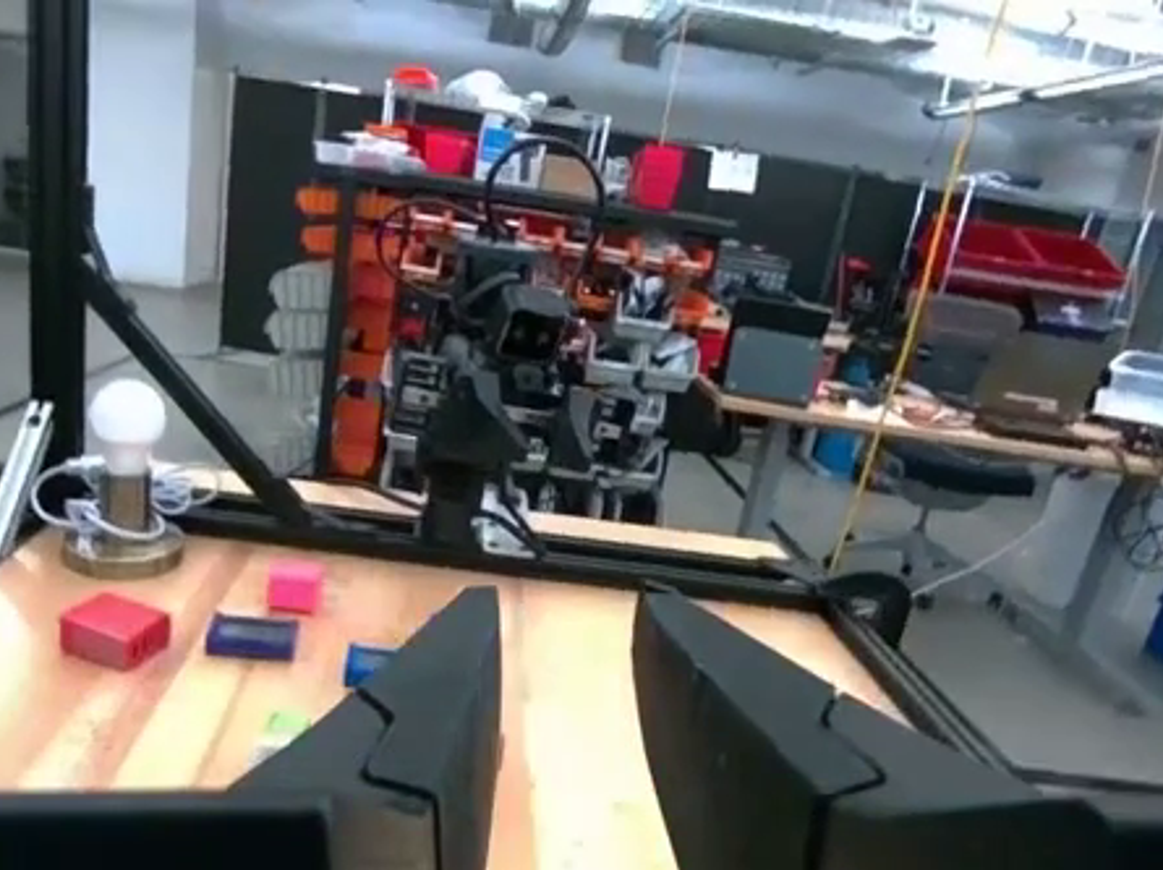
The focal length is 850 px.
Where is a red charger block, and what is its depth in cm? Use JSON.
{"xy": [116, 630], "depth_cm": 55.5}
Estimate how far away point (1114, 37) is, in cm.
438.8
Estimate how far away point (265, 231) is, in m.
4.25
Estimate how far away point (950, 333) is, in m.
2.89
